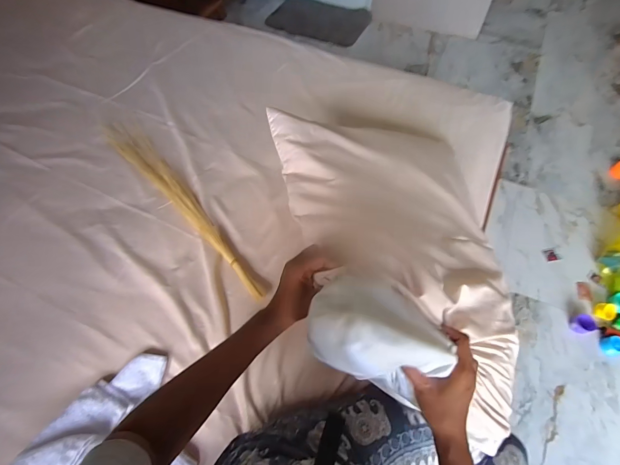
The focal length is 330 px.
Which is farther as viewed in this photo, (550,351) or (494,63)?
(494,63)

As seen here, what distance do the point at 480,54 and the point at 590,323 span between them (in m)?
1.421

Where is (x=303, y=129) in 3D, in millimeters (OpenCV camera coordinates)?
(-12, -190, 608)

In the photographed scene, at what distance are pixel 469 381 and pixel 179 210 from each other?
625 mm

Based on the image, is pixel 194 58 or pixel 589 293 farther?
pixel 589 293

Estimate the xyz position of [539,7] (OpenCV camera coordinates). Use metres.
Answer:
(1.314, -1.284, 1.887)

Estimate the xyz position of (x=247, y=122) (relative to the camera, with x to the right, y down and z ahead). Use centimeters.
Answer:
(-16.3, -28.7, 86.2)

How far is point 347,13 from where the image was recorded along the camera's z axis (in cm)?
205.5

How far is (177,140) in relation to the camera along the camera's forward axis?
83.4 cm

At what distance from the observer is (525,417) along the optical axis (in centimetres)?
93.1

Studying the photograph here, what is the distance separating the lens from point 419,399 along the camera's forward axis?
383 mm

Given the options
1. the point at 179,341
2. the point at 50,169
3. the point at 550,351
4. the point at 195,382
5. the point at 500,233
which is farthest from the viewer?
the point at 500,233

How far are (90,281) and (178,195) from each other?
0.805ft

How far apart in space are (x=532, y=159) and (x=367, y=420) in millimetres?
1344

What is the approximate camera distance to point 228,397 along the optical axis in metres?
0.570

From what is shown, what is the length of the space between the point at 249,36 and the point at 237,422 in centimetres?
103.8

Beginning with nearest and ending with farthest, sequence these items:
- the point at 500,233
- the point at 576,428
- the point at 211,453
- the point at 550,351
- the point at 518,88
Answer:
the point at 211,453 → the point at 576,428 → the point at 550,351 → the point at 500,233 → the point at 518,88

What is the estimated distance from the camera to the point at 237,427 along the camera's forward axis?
1.825 ft

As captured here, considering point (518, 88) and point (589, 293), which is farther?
point (518, 88)

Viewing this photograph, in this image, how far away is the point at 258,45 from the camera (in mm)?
1001

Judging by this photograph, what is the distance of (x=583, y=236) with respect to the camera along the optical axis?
3.866ft

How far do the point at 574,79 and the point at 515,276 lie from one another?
1134 mm

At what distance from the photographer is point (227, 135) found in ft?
2.785
